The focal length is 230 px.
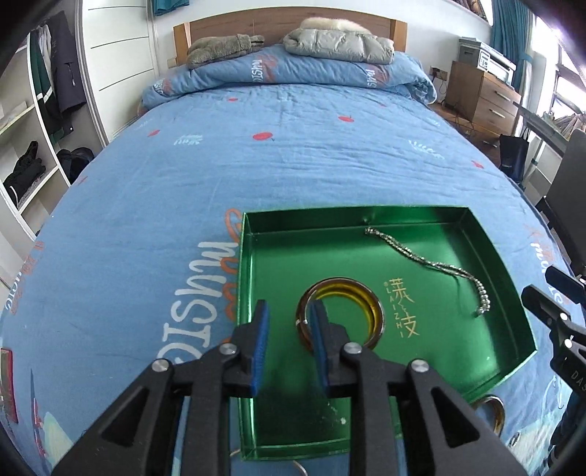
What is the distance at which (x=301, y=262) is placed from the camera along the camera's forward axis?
0.743 ft

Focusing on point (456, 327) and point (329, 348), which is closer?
point (329, 348)

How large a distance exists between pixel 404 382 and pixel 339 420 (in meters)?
0.109

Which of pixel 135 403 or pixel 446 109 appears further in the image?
pixel 446 109

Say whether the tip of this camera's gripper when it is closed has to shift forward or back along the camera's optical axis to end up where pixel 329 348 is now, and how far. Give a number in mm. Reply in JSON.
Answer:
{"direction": "back", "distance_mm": 51}

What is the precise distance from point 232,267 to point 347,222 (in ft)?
0.444

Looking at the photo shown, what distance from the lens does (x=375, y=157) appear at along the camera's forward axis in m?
0.383

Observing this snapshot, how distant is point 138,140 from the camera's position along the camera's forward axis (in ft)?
1.677

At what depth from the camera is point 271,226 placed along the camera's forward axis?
0.243 m

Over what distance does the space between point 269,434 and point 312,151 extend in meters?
0.413

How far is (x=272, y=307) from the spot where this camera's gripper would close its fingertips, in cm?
7.1

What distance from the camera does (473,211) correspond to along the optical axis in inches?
11.51

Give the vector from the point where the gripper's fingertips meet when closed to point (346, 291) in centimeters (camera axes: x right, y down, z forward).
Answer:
(5.2, 0.6, 6.7)

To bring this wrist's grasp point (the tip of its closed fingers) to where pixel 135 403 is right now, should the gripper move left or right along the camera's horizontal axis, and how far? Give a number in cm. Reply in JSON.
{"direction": "left", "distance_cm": 4.9}

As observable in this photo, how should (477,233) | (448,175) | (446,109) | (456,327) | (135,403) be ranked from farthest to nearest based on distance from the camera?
(446,109)
(448,175)
(477,233)
(456,327)
(135,403)

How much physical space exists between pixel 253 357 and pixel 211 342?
121 millimetres

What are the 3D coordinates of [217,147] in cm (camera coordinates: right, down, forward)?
(-14.8, -20.3, 40.8)

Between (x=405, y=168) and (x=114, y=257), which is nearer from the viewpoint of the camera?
(x=114, y=257)

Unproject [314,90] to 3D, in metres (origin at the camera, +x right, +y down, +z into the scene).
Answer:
(0.098, -0.625, 0.742)

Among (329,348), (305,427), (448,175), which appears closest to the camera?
(329,348)

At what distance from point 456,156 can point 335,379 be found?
62.9 cm

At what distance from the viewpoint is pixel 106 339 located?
0.168m

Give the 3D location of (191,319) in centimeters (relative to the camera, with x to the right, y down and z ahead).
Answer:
(-9.2, 6.8, 18.8)

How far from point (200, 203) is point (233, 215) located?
61mm

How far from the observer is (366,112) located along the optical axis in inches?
22.97

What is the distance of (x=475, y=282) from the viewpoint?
0.196m

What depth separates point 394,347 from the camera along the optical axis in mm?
168
